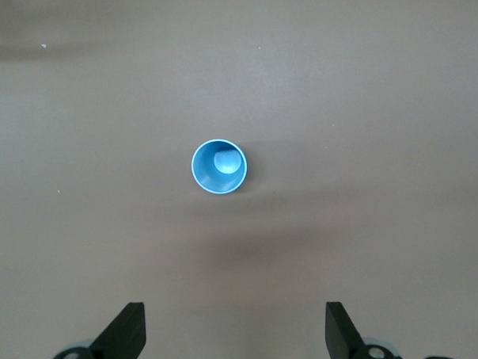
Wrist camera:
Quick check: fingertips to the blue cup at <218, 162>, along the approach axis, how far? Roughly is fine. Approximately 383 mm
Sideways distance, fingertips to the blue cup at <218, 162>? Roughly is fine. Left: 55 mm
